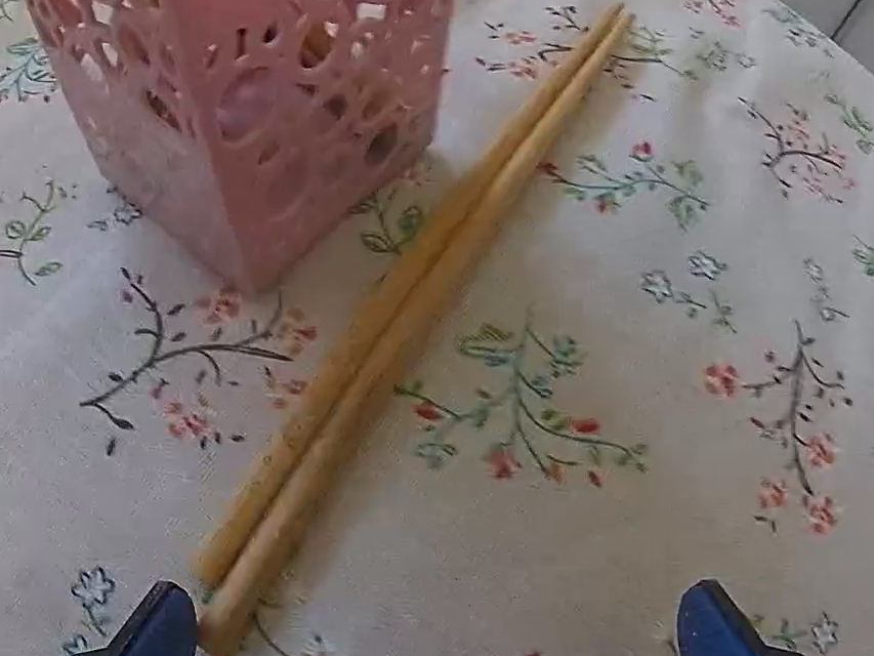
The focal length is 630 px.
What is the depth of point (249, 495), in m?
0.12
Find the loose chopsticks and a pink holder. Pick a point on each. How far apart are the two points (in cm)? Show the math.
Loose chopsticks: at (413, 326), depth: about 13.7 cm
Pink holder: at (249, 49), depth: about 7.8 cm
Gap across the image: about 4.0 cm
Depth gap = 13.7 - 7.8 = 5.9 cm
Distance = sqrt(gap across the image^2 + depth gap^2) = sqrt(4.0^2 + 5.9^2) = 7.1 cm
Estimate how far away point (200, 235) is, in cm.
12.6
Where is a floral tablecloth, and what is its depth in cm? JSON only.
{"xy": [649, 387], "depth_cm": 14.6}
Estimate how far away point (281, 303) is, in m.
0.14
